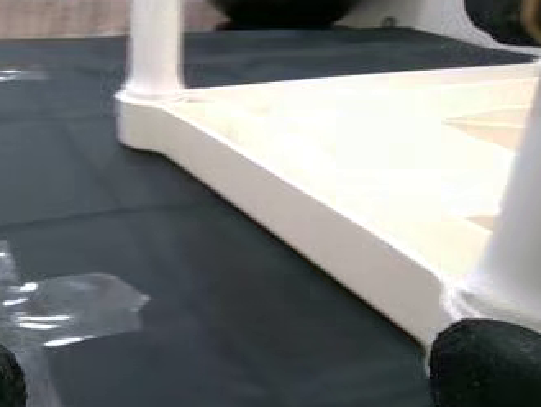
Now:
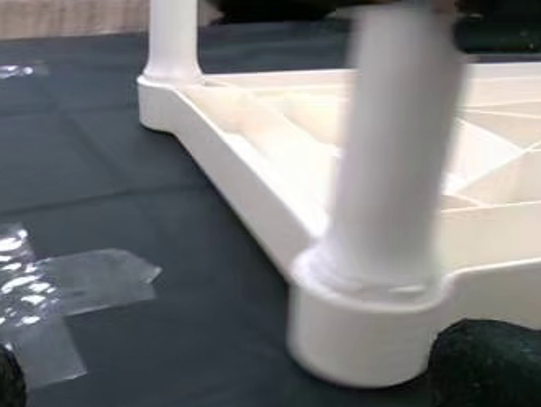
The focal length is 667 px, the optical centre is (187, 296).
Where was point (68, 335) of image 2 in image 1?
[48, 368]
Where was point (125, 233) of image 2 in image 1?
[114, 256]
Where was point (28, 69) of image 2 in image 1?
[26, 73]
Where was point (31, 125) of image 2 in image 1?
[25, 133]
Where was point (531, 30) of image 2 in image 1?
moved
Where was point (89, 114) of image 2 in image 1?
[85, 123]
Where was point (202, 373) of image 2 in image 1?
out of view
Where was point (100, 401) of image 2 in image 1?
out of view
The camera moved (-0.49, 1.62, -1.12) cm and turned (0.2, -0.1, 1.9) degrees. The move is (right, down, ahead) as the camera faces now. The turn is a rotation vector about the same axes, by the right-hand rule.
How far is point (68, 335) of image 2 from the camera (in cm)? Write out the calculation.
Match in image 1: (48, 368)
Lens distortion: small
With the camera's turn undone = (48, 368) rotated by (-0.2, 0.1, -1.9) degrees = (52, 375)
Disparity in y = 375 − 335 = 40 px
Pixels from centre = 375 − 296 = 79 px
Depth = (focal length × move down − pixels from centre × move ahead) / disparity = (667 × 1.62 − 79 × (-1.12)) / 40 = (1080.54 − (-88.48)) / 40 = 1169.02 / 40 = 29.2 cm
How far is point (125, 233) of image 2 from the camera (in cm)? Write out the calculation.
Match in image 1: (114, 256)
Lens distortion: small
With the camera's turn undone = (114, 256) rotated by (-0.2, 0.1, -1.9) degrees = (114, 261)
Disparity in y = 261 − 233 = 28 px
Pixels from centre = 261 − 296 = -35 px
Depth = (focal length × move down − pixels from centre × move ahead) / disparity = (667 × 1.62 − (-35) × (-1.12)) / 28 = (1080.54 − 39.2) / 28 = 1041.34 / 28 = 37.2 cm
